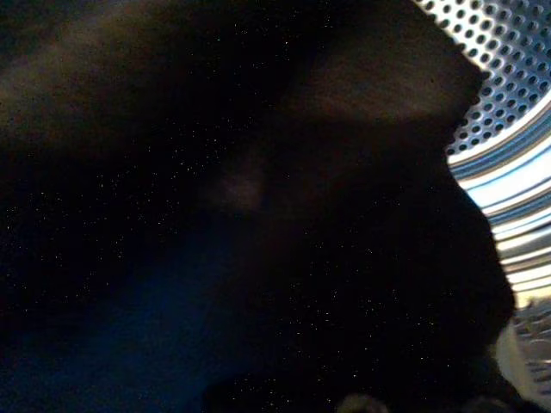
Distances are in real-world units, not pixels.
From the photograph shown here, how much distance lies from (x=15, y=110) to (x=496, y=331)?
12.4cm

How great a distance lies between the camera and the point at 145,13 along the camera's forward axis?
0.208 feet

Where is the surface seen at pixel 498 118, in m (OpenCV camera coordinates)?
(0.238, -0.087, 0.368)

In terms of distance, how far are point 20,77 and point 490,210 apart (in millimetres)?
422

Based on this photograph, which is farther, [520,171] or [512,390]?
[520,171]

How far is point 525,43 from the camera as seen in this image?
1.119 feet

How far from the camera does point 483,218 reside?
0.304ft

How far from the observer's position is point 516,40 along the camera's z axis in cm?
34.3

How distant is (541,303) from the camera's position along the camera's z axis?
13.39 inches

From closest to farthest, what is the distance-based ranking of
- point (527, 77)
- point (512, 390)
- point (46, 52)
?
point (46, 52), point (512, 390), point (527, 77)

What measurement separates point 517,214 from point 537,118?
0.100 m

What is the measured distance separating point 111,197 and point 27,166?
18 mm

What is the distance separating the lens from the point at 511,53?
13.70 inches

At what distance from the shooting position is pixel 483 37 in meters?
0.355

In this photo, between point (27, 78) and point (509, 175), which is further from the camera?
point (509, 175)

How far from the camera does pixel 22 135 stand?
61 mm

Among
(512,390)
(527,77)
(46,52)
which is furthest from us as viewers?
(527,77)

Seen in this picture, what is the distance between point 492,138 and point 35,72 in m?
0.420

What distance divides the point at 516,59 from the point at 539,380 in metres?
0.305

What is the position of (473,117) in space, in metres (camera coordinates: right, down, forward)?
(0.218, -0.091, 0.379)

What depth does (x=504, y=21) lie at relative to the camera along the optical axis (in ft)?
1.130

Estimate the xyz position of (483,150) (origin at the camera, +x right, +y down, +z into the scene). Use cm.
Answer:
(22.8, -5.5, 37.9)

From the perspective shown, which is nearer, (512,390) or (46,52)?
(46,52)
